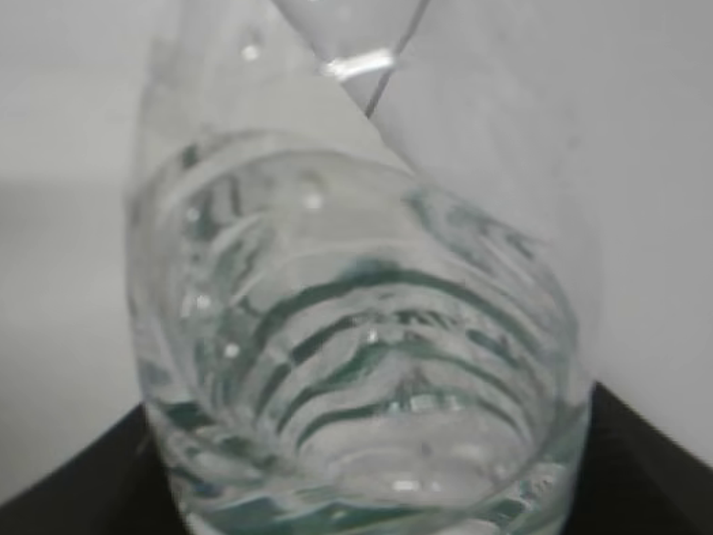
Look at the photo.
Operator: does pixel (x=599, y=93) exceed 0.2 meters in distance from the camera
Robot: yes
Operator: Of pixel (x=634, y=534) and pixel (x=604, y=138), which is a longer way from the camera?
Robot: pixel (x=604, y=138)
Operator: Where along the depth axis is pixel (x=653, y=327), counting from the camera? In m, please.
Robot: about 0.344 meters
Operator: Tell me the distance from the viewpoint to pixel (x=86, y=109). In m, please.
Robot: about 0.363 meters
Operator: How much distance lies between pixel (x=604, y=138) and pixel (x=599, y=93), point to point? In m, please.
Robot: about 0.024 meters
